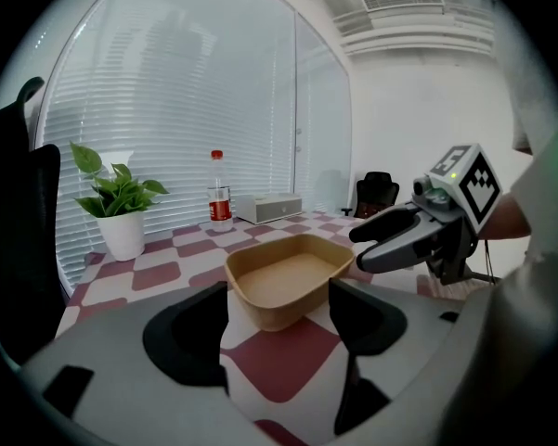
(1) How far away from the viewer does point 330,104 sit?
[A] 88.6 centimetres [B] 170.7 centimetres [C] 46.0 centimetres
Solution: [A] 88.6 centimetres
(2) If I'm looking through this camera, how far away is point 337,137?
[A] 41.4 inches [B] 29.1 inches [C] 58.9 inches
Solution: [A] 41.4 inches
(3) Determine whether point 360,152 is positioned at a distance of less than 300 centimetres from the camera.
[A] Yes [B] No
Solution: [A] Yes
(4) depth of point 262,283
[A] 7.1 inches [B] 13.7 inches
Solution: [A] 7.1 inches
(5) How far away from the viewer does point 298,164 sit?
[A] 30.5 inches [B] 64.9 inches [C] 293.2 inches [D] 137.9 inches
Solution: [A] 30.5 inches
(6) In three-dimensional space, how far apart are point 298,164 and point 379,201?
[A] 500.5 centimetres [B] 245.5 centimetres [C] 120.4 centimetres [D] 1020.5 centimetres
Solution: [C] 120.4 centimetres
